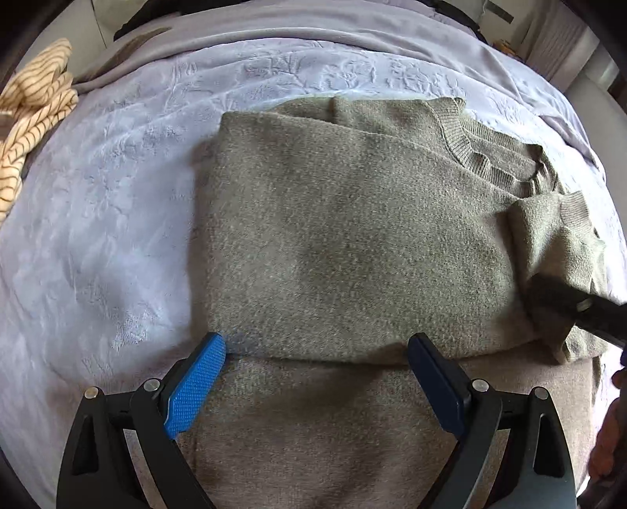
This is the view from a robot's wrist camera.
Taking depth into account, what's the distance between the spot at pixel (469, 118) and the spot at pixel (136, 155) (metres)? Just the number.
0.310
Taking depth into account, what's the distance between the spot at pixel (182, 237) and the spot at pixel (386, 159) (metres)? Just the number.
0.135
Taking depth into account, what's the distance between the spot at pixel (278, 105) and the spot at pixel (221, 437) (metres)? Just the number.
0.228
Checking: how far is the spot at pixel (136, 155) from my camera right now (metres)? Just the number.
0.155
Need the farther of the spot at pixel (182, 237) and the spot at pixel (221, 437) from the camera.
spot at pixel (182, 237)
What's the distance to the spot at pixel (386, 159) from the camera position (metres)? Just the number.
0.130
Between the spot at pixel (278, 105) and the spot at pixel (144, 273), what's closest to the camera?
spot at pixel (144, 273)
